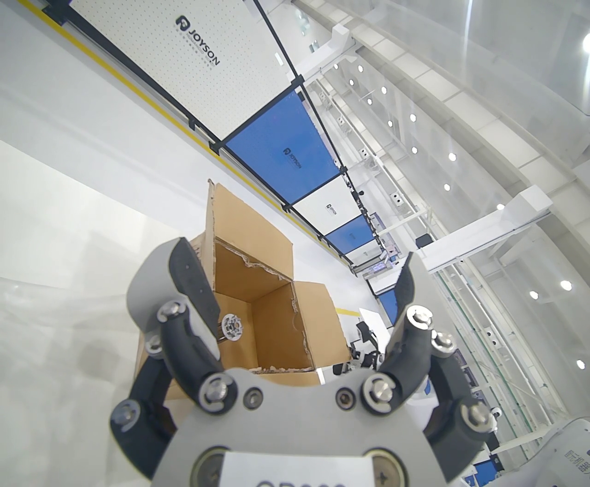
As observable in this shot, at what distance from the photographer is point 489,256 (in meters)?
6.03

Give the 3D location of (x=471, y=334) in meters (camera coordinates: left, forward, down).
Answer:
(-4.829, 5.944, 2.541)

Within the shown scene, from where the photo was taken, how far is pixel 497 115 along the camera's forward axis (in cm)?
437.2

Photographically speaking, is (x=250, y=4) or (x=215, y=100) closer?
(x=250, y=4)

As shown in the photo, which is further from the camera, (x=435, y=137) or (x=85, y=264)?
(x=435, y=137)

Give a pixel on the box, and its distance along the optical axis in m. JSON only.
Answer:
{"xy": [258, 286], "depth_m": 0.594}

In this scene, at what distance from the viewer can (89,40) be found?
1428mm

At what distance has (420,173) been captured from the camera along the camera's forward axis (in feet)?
21.38

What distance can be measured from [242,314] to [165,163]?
1512mm

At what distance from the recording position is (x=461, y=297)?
6.24 metres

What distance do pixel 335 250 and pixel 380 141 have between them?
424.9 centimetres

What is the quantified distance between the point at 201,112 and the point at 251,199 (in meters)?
1.00

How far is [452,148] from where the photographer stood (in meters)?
5.35

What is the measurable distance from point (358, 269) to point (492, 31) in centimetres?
545.5

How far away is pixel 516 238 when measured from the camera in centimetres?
489.5

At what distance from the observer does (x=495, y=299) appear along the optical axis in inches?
227.33

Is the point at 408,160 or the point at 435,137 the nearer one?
the point at 435,137

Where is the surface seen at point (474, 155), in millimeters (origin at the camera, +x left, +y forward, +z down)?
(-4177, 5038, -2121)
